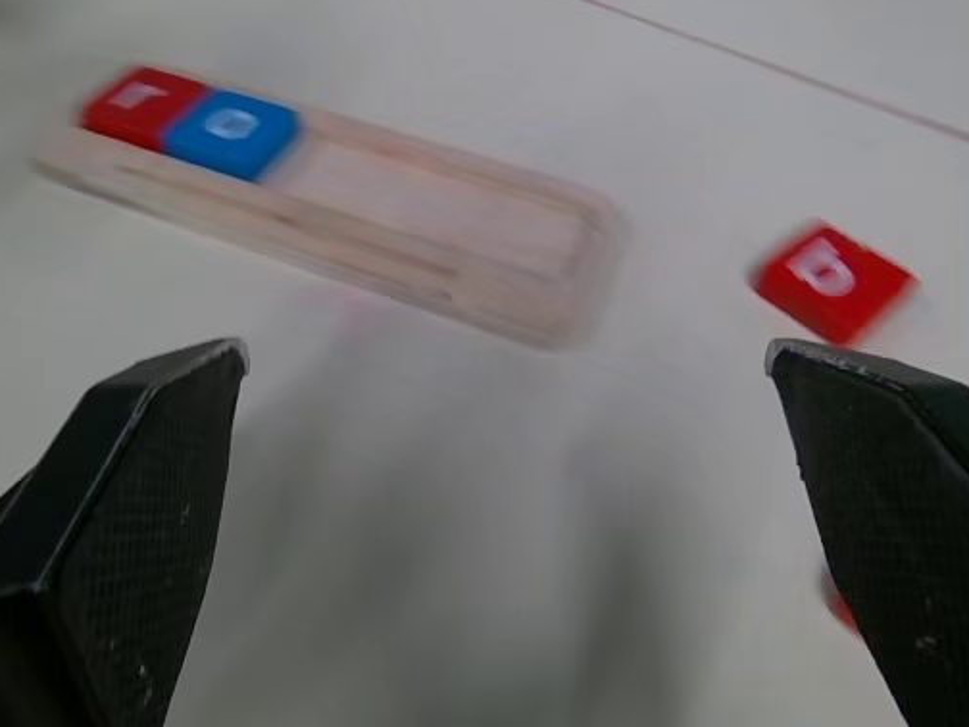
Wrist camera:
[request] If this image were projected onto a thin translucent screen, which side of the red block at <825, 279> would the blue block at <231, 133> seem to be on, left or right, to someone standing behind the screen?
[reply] Right
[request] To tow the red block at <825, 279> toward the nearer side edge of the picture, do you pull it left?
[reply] No
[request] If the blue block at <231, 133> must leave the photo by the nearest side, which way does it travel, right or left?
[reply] Left
